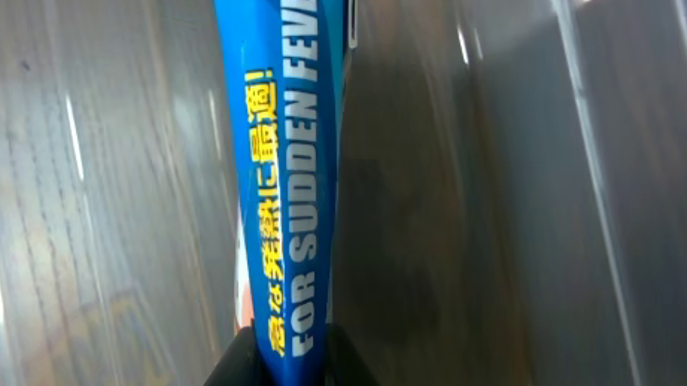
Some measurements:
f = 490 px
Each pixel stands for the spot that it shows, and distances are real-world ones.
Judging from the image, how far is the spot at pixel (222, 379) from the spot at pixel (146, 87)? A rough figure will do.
~15 cm

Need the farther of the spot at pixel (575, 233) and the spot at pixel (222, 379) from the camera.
The spot at pixel (575, 233)

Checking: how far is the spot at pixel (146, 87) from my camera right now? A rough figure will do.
~18 cm

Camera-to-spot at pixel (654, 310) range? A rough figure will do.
~18 cm

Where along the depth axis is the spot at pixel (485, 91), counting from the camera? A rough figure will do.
~18 cm

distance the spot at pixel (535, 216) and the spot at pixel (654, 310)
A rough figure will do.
~5 cm

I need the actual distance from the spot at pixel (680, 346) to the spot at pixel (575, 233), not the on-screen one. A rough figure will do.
~5 cm

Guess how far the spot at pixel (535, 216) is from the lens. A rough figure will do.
~19 cm

